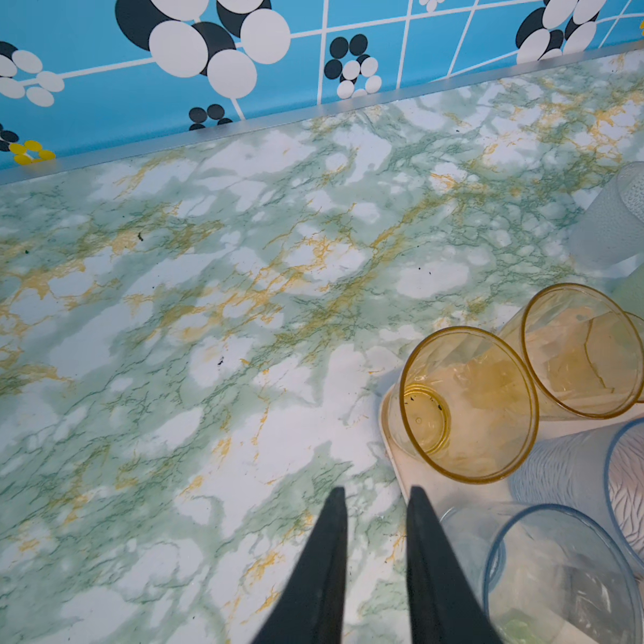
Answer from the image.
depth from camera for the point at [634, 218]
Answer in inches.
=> 13.2 in.
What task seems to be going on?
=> Picking up or arranging drinking glasses
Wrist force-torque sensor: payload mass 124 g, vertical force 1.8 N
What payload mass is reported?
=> The reported payload mass is 124 g.
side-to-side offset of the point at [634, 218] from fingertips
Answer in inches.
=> Right 9.6 in.
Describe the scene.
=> A gripper with two dark fingers is over a marbled surface backed by a blue panel with white lines and flower-like dots. Several tumblers, some amber-tinted and others clear or bluish, are grouped on the right. The left side of the surface is mostly empty.
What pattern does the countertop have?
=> Green and gold marbling
